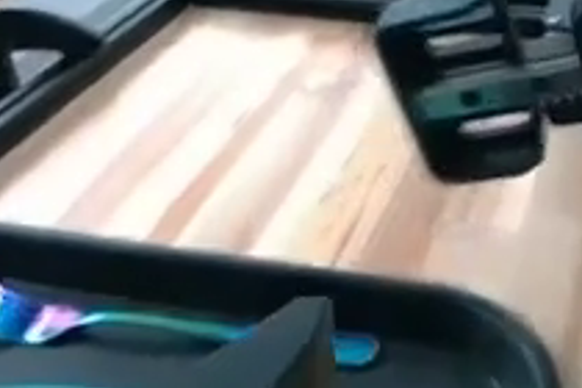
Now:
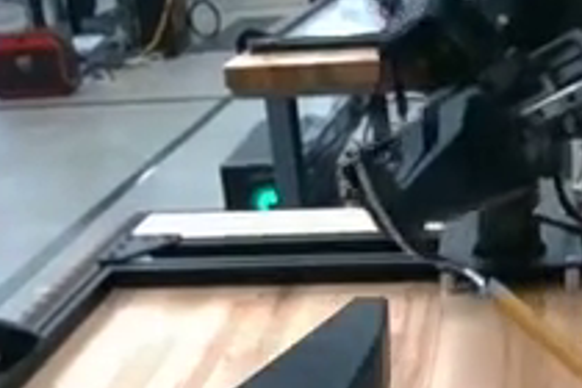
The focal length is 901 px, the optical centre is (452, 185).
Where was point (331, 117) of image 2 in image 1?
out of view
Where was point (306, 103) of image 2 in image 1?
out of view
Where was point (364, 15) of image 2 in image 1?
out of view
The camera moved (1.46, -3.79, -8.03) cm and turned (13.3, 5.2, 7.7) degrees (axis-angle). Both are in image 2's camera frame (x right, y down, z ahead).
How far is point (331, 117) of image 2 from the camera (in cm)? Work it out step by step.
Match in image 1: out of view, so can't triangulate
Depth ≈ 239.7 cm
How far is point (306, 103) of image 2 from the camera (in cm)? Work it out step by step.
Match in image 1: out of view, so can't triangulate
Depth ≈ 233.2 cm
